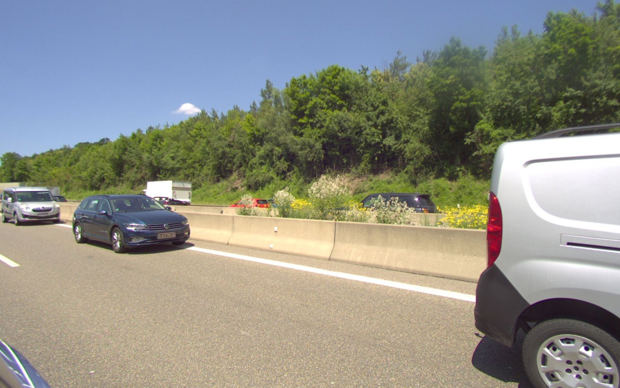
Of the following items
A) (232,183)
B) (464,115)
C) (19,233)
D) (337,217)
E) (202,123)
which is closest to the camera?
(337,217)

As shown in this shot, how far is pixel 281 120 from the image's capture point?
4987cm

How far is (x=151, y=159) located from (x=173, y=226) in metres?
68.6

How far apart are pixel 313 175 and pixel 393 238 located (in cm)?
4016

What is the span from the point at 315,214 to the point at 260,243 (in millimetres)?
1686

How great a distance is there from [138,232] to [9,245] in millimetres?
5083

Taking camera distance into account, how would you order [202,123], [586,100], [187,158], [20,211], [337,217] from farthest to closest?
[202,123]
[187,158]
[586,100]
[20,211]
[337,217]

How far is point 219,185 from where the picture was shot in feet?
191

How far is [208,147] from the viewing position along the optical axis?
62.6m

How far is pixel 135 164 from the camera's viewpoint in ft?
258

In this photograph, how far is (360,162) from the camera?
4299 centimetres

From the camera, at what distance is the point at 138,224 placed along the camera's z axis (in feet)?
28.5

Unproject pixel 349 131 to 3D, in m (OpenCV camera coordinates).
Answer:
(4.67, -7.25, 42.12)

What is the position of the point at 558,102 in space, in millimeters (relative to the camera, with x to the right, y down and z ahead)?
(21260, -7594, 30820)

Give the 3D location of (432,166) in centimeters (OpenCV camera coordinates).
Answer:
(1301, -288, 3804)

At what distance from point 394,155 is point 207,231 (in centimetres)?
3265

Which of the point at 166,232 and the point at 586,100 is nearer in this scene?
the point at 166,232

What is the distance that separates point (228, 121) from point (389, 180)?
33563mm

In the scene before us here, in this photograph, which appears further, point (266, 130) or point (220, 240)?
point (266, 130)

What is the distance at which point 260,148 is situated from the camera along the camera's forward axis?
174ft

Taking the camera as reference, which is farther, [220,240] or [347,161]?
[347,161]

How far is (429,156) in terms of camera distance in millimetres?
36943

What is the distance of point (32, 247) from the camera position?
383 inches
